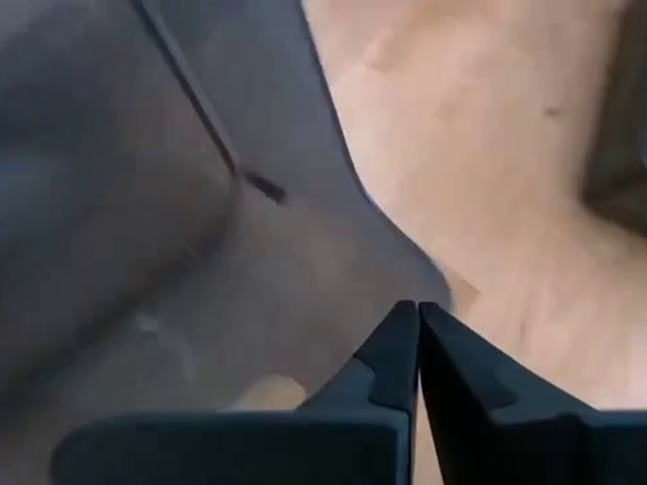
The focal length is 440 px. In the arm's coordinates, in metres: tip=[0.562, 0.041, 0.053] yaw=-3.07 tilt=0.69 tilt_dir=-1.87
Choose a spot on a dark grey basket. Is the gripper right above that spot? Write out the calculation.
Dark grey basket: at (345, 291)
Spot straight below the gripper: (365, 338)
Offset right in the picture ≈ -0.008 m
Offset up in the picture ≈ 0.016 m
Picture right, in the arm's axes = (cos(yaw), sin(yaw)) = (cos(-3.07), sin(-3.07)) = (-0.997, -0.072)
Picture up, in the arm's axes = (-sin(yaw), cos(yaw)) = (0.072, -0.997)
Move = offset right × picture right + offset up × picture up = -0.008 × (-0.997, -0.072) + 0.016 × (0.072, -0.997) = (0.009, -0.015) m
Target = tip + move = (0.562, 0.041) + (0.009, -0.015) = (0.571, 0.026) m
Length of the move = √(0.009² + (-0.015)²) = 0.017 m
Lined up (within 0.02 m)? 0.017 < 0.02, so yes
